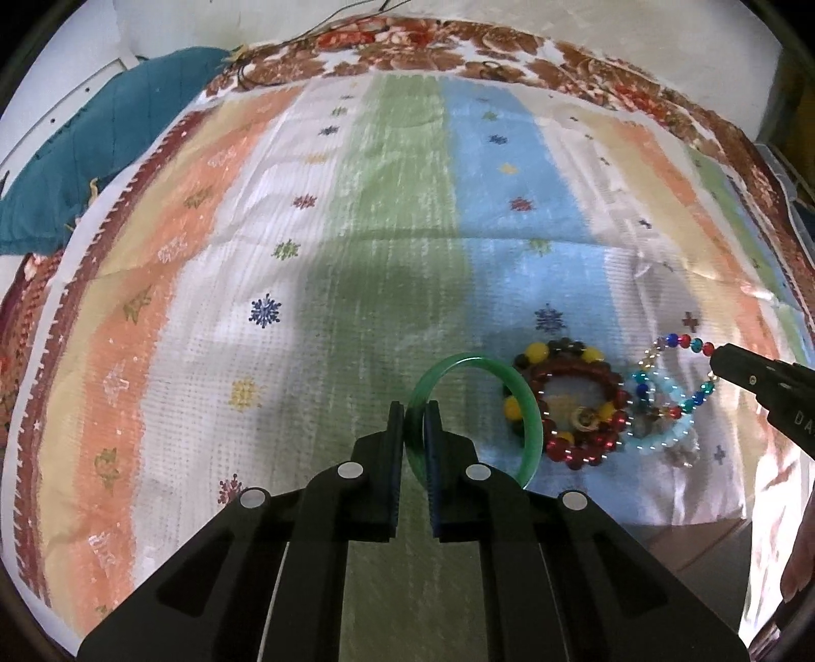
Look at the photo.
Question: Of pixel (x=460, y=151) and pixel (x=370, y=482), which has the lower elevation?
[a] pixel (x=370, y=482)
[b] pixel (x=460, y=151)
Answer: b

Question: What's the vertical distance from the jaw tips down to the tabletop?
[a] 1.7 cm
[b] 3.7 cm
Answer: b

